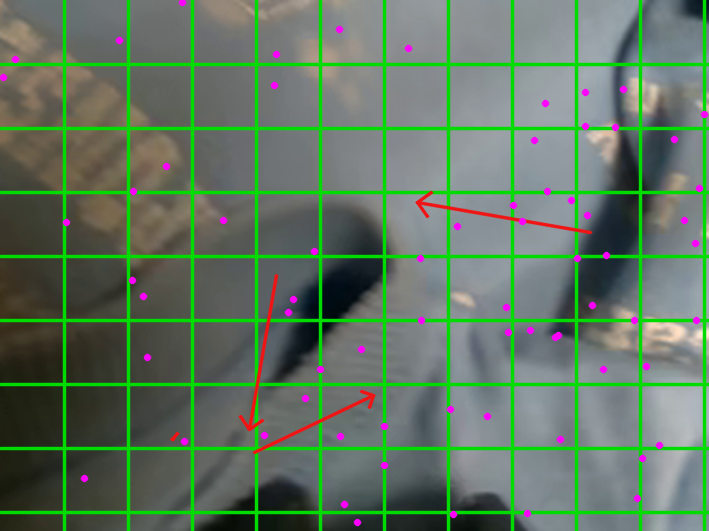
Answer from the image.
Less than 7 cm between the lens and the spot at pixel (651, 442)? No
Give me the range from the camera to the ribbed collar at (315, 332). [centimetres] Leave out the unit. 10.5
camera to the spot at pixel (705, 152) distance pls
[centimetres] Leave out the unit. 12.8
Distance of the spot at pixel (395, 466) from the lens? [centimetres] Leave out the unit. 11.0
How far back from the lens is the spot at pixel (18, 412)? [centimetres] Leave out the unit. 8.5
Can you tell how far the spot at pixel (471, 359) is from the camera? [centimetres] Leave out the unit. 11.8
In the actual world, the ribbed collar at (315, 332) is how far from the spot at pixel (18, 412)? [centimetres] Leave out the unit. 3.7
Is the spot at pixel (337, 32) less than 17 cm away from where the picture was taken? Yes
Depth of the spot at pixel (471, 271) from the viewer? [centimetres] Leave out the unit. 11.9
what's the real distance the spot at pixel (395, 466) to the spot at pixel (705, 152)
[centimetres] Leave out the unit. 7.2
